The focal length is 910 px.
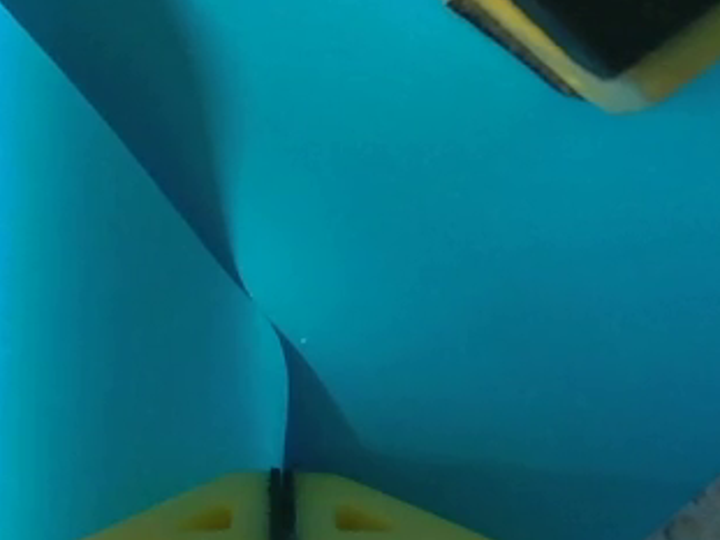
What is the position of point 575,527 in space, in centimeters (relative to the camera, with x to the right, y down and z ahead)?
(2.1, 2.5, 9.5)

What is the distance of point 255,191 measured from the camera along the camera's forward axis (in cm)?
9.5

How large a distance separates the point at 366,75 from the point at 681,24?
1.95 inches

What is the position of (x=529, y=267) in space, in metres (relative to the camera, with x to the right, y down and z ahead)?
(0.017, 0.000, 0.093)

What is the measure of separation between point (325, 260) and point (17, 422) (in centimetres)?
3.8

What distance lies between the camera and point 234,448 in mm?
97

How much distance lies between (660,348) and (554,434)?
0.53 inches

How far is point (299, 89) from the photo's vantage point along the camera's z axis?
0.094 metres

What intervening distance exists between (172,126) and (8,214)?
20 millimetres

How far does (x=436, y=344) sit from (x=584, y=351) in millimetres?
15

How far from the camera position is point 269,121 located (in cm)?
9.4

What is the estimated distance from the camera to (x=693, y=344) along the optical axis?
9.3 centimetres

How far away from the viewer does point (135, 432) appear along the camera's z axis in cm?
9.7

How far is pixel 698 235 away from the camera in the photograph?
0.092 meters

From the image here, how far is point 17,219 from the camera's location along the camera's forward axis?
95 mm

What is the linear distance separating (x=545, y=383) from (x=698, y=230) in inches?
0.83

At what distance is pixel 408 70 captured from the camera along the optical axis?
93 millimetres

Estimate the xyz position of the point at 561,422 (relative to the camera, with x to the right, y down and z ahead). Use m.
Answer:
(0.020, 0.015, 0.094)
